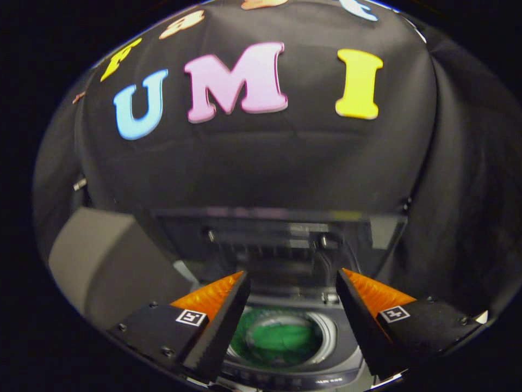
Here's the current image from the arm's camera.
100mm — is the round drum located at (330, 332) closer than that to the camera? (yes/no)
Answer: No
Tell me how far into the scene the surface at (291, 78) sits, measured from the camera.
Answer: 446mm
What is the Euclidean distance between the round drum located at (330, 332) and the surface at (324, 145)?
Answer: 605mm
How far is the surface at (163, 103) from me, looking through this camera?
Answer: 550mm
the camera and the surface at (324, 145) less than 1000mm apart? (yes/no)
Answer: Yes
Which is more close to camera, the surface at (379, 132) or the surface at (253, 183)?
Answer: The surface at (379, 132)
